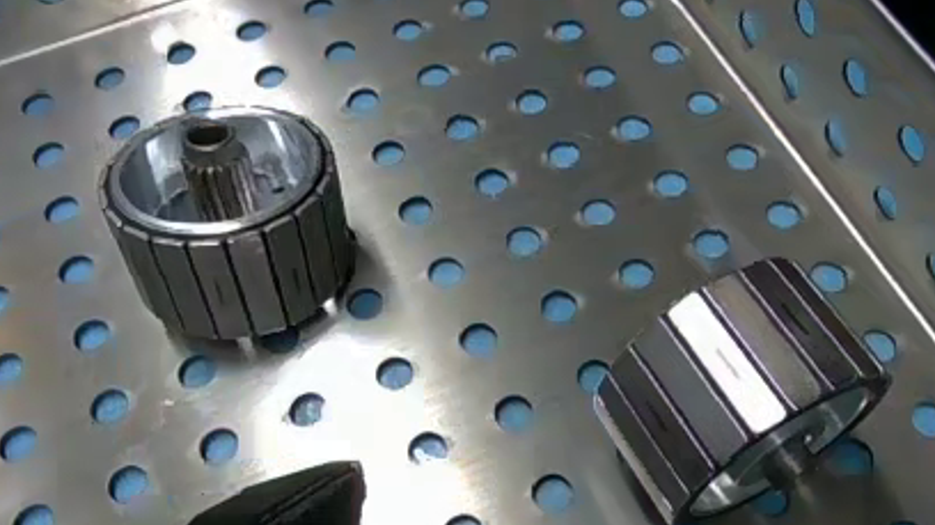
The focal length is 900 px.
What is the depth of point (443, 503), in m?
0.146
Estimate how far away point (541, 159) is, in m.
0.179
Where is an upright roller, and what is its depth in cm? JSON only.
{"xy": [225, 225], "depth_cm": 13.8}
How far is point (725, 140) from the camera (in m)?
0.182
